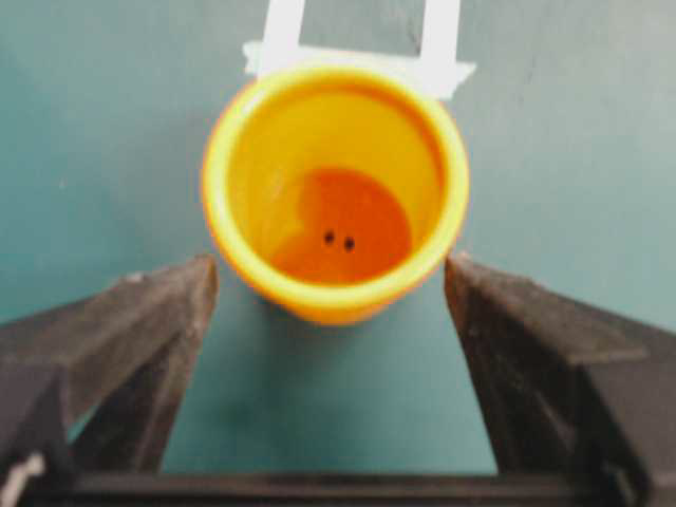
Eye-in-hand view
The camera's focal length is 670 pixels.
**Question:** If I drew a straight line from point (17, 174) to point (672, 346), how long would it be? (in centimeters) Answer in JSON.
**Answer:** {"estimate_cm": 18.0}

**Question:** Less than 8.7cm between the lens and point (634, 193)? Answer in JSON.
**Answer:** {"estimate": false}

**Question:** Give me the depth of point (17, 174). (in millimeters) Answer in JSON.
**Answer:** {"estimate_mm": 199}

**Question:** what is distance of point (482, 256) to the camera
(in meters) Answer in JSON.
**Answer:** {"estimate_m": 0.192}

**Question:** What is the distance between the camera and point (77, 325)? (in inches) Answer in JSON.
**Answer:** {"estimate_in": 3.8}

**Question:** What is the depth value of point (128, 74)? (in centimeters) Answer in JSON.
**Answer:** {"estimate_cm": 21.2}

